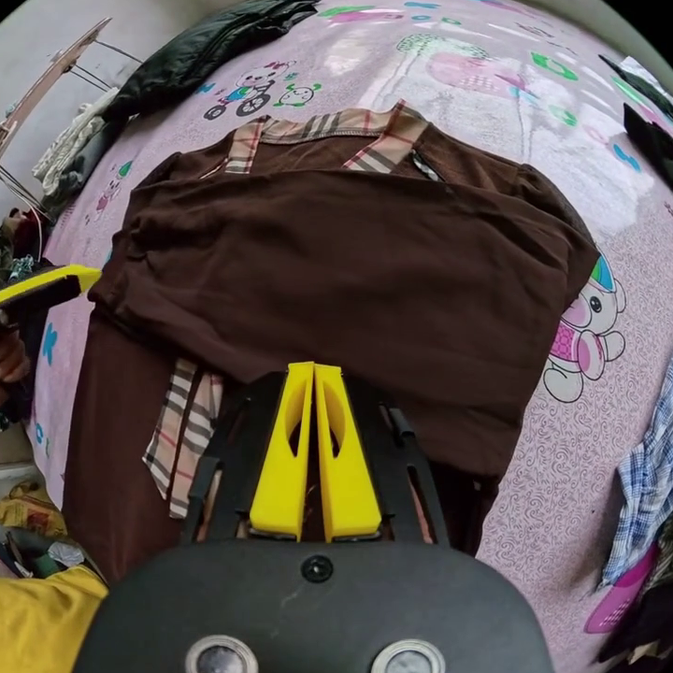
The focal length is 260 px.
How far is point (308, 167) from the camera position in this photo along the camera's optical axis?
0.774 feet

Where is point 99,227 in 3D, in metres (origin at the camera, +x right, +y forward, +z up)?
(-0.460, 0.362, 0.234)

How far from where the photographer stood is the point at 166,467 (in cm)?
20.3

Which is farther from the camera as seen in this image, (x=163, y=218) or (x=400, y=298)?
(x=163, y=218)

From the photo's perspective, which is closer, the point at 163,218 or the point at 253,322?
the point at 253,322

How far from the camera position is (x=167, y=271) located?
0.870 ft

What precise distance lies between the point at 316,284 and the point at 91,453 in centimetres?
41.0

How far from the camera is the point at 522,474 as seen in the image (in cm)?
15.5

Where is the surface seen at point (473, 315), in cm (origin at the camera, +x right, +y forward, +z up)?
(9.5, 16.9, 1.6)

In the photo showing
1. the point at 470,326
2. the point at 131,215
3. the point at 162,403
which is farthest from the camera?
the point at 131,215

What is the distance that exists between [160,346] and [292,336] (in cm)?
16.0

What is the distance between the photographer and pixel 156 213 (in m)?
0.264

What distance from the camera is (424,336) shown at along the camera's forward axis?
6.89 inches

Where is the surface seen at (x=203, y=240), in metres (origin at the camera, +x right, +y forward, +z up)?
(-0.138, 0.246, 0.104)

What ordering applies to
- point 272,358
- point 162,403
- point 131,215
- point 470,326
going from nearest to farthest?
1. point 470,326
2. point 272,358
3. point 162,403
4. point 131,215

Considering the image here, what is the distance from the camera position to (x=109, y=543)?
216 mm

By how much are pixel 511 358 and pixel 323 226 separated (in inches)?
6.74

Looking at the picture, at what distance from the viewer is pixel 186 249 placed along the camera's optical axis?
25.8 centimetres

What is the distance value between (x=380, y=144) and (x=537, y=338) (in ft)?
0.731

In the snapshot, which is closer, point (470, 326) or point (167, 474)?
point (470, 326)

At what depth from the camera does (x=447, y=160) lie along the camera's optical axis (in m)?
0.210

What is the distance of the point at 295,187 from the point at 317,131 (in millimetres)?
101

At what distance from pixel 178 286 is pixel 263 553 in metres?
0.287
